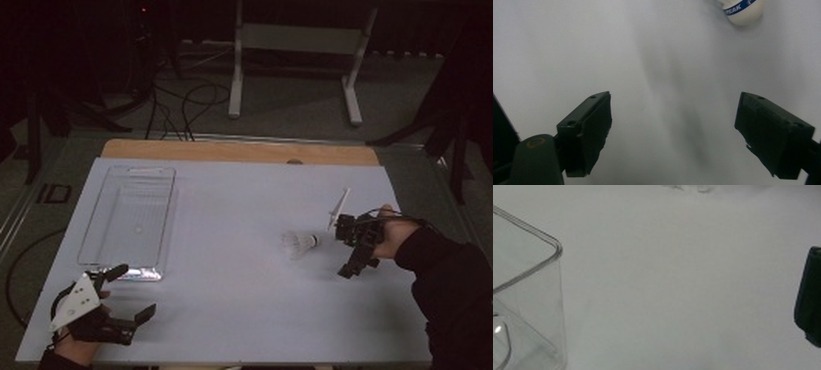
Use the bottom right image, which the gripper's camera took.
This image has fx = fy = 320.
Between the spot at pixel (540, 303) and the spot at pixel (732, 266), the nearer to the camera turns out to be the spot at pixel (540, 303).
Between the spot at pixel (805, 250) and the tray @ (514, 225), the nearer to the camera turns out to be the tray @ (514, 225).
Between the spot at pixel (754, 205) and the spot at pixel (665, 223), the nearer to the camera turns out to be the spot at pixel (665, 223).
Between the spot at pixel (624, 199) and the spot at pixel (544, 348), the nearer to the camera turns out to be the spot at pixel (544, 348).
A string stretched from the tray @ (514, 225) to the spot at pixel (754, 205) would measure 295 mm.
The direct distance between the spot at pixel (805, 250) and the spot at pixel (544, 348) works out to 250 mm.
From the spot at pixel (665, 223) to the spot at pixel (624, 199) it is 66 mm.
